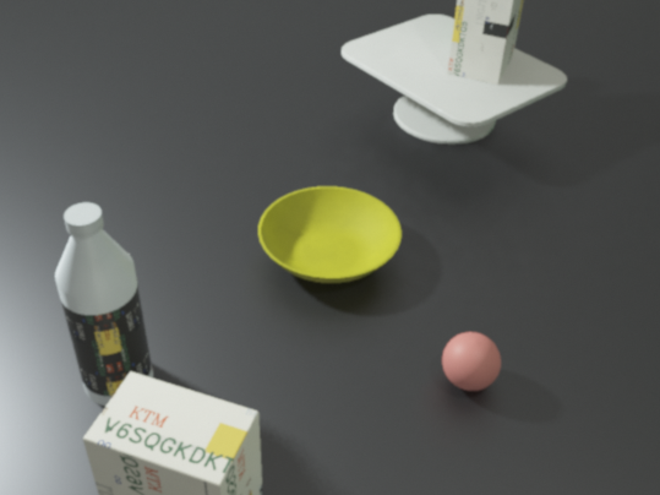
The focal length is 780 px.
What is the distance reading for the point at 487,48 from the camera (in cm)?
104.9

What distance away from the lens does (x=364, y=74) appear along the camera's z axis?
1.278 meters

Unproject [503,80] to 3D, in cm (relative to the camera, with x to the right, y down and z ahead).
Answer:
(24.2, -23.3, 108.8)

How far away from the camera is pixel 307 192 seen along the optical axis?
38.20 inches

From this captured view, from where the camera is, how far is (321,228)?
0.969m

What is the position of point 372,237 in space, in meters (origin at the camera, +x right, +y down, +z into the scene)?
(0.052, -0.013, 0.948)

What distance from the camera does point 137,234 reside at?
957 mm

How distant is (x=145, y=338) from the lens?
74.8 cm

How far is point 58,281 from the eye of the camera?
67.7 cm

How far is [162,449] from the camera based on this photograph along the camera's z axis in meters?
0.524

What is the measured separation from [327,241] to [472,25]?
0.358m

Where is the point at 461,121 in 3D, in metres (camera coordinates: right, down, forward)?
(0.168, -0.162, 1.005)

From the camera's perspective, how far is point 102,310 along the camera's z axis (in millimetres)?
679

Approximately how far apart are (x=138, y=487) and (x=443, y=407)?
0.334 metres
